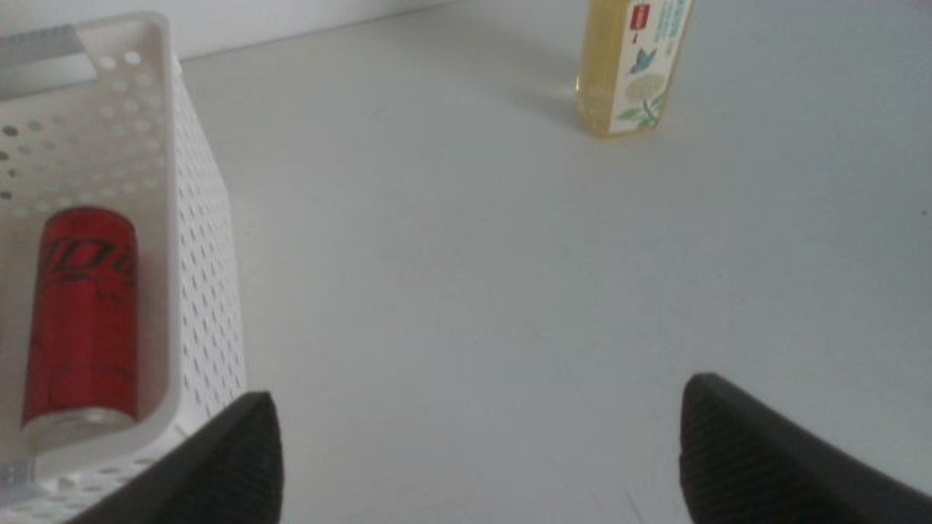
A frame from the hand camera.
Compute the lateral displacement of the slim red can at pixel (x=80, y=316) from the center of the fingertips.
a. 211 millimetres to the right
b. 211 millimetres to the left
b.
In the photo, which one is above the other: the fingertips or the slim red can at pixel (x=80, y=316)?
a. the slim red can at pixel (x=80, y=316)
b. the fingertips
a.
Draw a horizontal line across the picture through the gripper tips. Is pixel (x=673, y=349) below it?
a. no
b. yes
a.
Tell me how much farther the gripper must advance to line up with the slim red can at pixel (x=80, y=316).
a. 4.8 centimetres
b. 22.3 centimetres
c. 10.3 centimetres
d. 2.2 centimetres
b.
